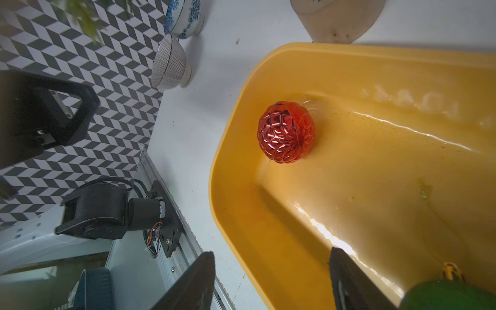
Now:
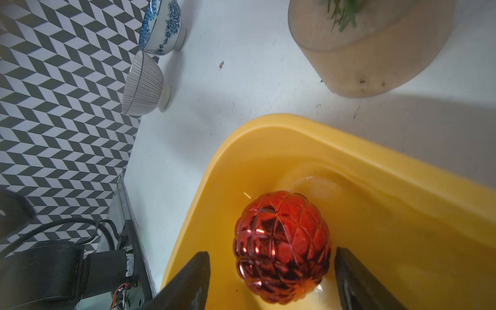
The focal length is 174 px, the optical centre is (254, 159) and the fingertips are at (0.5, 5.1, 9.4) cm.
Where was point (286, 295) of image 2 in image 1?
[289, 157]
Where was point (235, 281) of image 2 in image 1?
[254, 182]
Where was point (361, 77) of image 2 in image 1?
[333, 31]
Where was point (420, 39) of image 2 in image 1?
[363, 4]
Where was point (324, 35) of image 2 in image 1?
[309, 4]
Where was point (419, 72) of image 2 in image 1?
[370, 27]
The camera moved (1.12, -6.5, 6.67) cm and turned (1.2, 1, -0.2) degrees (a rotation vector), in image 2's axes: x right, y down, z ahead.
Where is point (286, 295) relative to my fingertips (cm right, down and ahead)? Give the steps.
Match in image 1: (289, 157)
Lens distortion: small
With the camera's turn undone = (289, 157) rotated by (-1.2, -1, 0.2) degrees = (286, 161)
Disparity in y = 161 - 295 = -134 px
Pixels from centre = 161 - 159 = 2 px
Depth = (focal length * move down - pixels from centre * move ahead) / disparity = (174 * (-6.5) - 2 * 6.67) / (-134) = (-1131 - 13.34) / (-134) = -1144.34 / (-134) = 8.5 cm
Right of the camera ~ 1.5 cm
Down from the camera ~ 6.2 cm
From the fingertips = (right, down, depth) - fingertips = (1.5, 6.2, 8.5) - (0.5, 5.1, 9.4) = (1.0, 1.1, -0.9) cm
Between the fingers? yes
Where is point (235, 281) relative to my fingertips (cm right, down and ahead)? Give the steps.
Match in image 1: (254, 182)
Lens distortion: small
With the camera's turn undone = (254, 182) rotated by (-1.2, -1, 0.2) degrees = (251, 186)
Disparity in y = 186 - 281 = -95 px
Pixels from centre = 186 - 159 = 27 px
Depth = (focal length * move down - pixels from centre * move ahead) / disparity = (174 * (-6.5) - 27 * 6.67) / (-95) = (-1131 - 180.09) / (-95) = -1311.09 / (-95) = 13.8 cm
Right of the camera ~ -1.5 cm
Down from the camera ~ 9.0 cm
From the fingertips = (right, down, depth) - fingertips = (-1.5, 9.0, 13.8) - (0.5, 5.1, 9.4) = (-2.0, 3.9, 4.4) cm
Between the fingers? no
